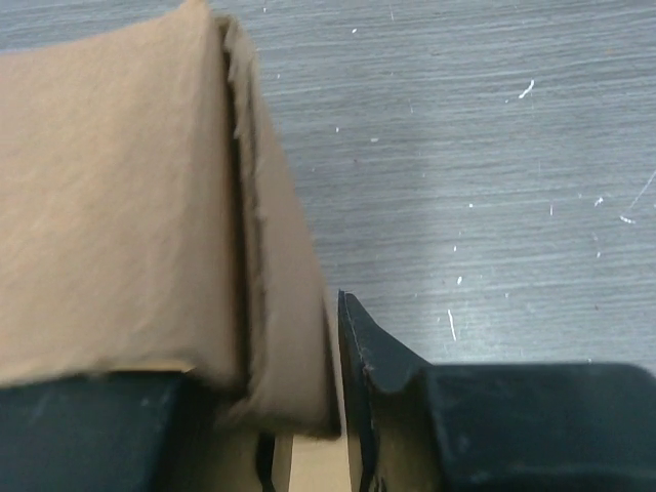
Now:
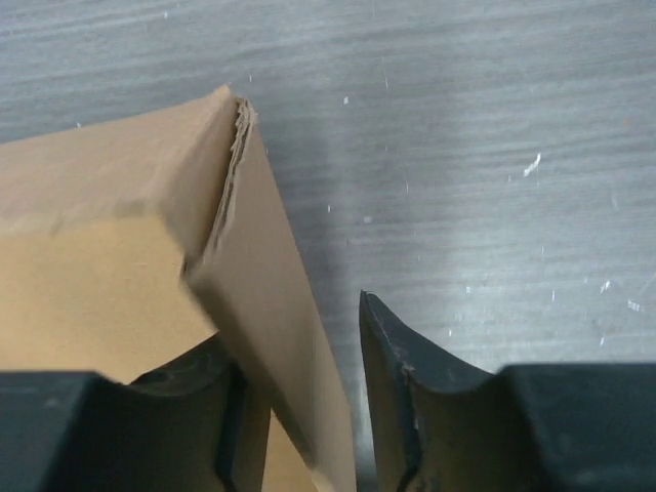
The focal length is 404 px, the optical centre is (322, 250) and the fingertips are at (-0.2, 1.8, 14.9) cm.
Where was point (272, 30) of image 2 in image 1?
out of view
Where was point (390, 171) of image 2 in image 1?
[395, 95]
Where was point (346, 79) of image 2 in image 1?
[355, 12]
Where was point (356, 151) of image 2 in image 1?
[363, 76]
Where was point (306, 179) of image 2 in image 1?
[316, 102]
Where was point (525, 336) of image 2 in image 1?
[526, 251]
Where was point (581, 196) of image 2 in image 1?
[572, 118]
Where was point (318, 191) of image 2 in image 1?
[326, 113]
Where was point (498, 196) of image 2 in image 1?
[496, 118]
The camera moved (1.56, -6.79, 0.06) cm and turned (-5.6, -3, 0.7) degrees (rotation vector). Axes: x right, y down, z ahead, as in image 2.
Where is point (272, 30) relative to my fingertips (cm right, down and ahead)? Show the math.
In image 1: out of view, so can't triangulate
Depth by eye: about 21.5 cm
Right of the camera: about -2.7 cm
Down from the camera: about -11.9 cm
From the fingertips = (right, down, depth) - fingertips = (-2.7, -11.9, 21.5) - (-0.2, 1.8, 14.9) = (-2.5, -13.7, 6.6) cm
Between the fingers? no
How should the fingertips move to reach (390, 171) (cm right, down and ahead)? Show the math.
In image 1: (395, 95)
Lens distortion: small
With the camera's turn undone = (395, 95) rotated by (5.6, 3, -0.7) degrees = (419, 45)
Shift in y = 45 - 171 = -126 px
Pixels from centre = 45 - 250 = -205 px
Depth = (focal length * move down - pixels from centre * move ahead) / shift = (404 * (-6.79) - (-205) * 0.06) / (-126) = (-2743.16 - (-12.3)) / (-126) = -2730.86 / (-126) = 21.7 cm
Right of the camera = (x - centre x) * depth / focal length = (390 - 322) * 21.7 / 404 = 3.7 cm
Down from the camera = (y - centre y) * depth / focal length = (171 - 250) * 21.7 / 404 = -4.2 cm
From the fingertips = (right, down, depth) - fingertips = (3.7, -4.2, 21.7) - (-0.2, 1.8, 14.9) = (3.9, -6.0, 6.8) cm
Between the fingers? no
